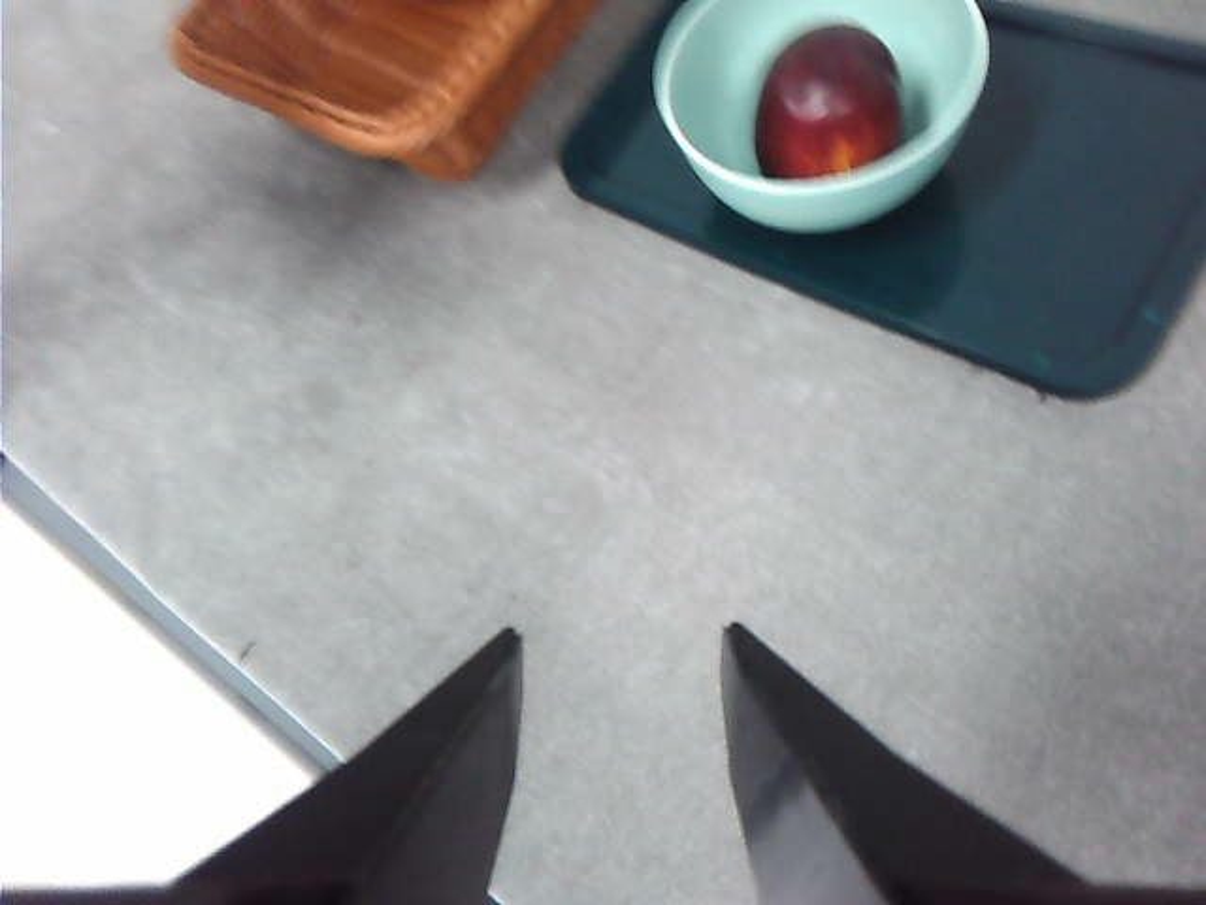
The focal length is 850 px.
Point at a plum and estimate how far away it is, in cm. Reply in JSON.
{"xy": [826, 100], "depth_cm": 31.4}
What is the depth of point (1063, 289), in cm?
32.0
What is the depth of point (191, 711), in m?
0.352
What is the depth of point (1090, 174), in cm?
33.6
